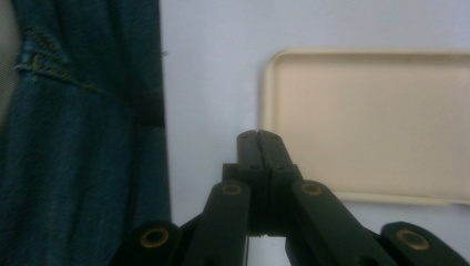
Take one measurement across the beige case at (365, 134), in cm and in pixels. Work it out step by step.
Actual span ≈ 8.7 cm
Endpoints: (365, 200), (367, 51)
Span in the image = sqrt((367 - 365)^2 + (200 - 51)^2) = 149 px
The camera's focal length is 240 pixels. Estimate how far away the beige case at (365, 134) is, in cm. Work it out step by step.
Distance from the camera = focal length * actual span / span in the image = 240 * 8.7 / 149 = 14.0 cm
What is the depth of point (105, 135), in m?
0.20
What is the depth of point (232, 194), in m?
0.07
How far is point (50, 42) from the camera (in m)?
0.18
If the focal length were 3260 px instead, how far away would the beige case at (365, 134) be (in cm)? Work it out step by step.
Distance from the camera = focal length * actual span / span in the image = 3260 * 8.7 / 149 = 190.3 cm
